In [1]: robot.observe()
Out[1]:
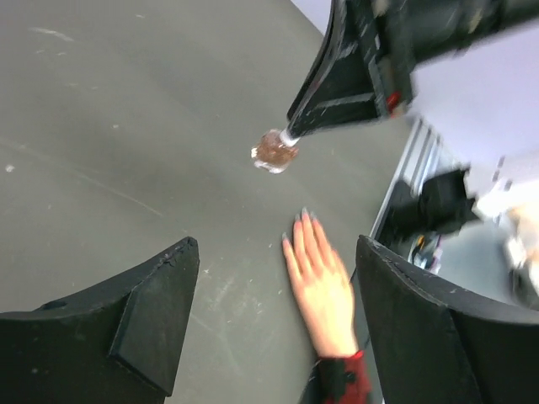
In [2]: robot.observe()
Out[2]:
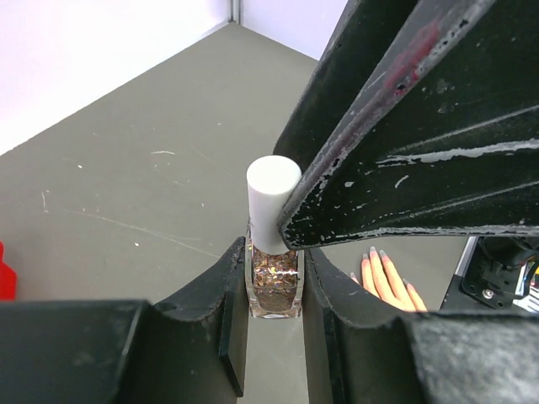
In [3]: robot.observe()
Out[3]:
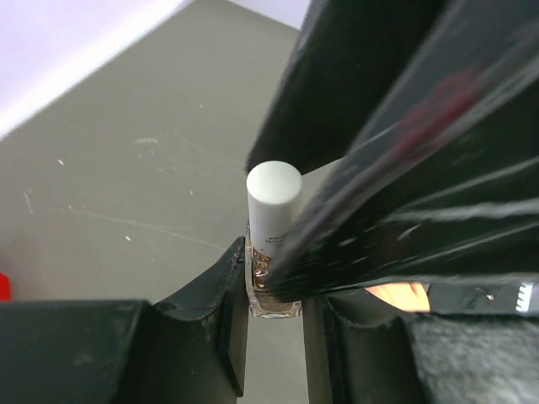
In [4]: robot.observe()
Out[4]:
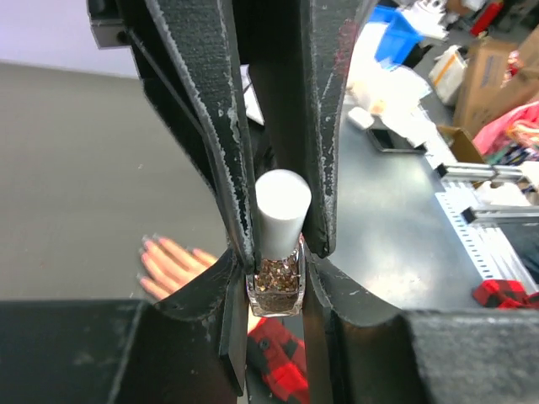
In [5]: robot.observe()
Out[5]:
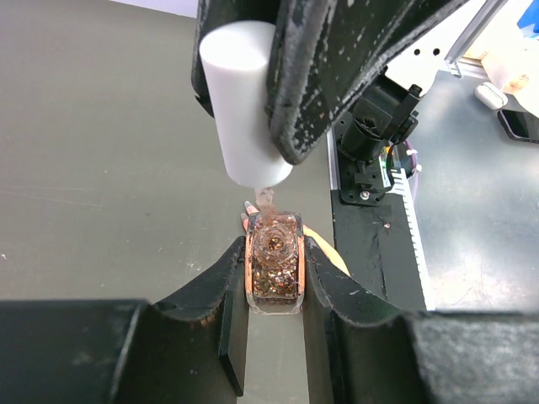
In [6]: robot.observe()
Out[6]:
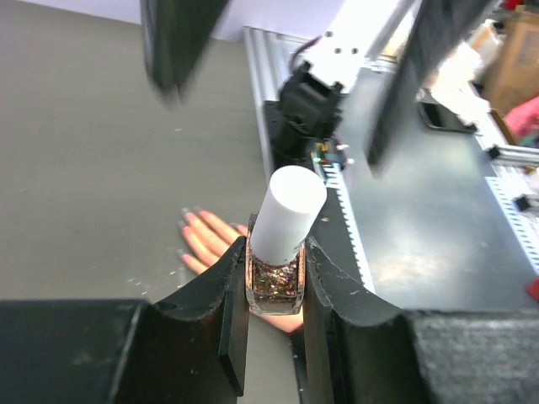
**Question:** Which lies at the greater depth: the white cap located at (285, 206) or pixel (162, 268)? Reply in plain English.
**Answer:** Pixel (162, 268) is further away.

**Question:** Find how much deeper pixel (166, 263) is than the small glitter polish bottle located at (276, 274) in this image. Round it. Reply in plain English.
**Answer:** About 28 cm.

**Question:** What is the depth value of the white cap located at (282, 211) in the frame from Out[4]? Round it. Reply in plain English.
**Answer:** 9 cm.

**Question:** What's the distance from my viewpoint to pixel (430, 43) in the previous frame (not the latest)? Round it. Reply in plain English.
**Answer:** Approximately 34 cm.

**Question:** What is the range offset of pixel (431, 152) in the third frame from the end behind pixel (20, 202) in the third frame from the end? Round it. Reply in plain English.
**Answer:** by 36 cm

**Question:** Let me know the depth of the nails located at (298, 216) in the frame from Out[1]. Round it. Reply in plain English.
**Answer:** 48 cm or so.

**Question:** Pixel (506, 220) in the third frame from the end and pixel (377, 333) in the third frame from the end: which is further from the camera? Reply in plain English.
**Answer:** Pixel (506, 220) in the third frame from the end is further away.

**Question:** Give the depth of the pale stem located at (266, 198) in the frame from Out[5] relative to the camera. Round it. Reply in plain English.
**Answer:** It's 9 cm away.

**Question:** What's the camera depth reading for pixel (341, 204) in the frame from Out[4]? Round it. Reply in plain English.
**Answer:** Somewhere near 62 cm.

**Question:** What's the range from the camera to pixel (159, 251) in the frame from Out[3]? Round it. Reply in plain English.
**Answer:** It's roughly 47 cm from the lens.

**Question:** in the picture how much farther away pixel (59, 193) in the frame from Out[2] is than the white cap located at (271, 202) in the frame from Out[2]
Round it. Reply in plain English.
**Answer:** Roughly 43 cm farther from the camera.

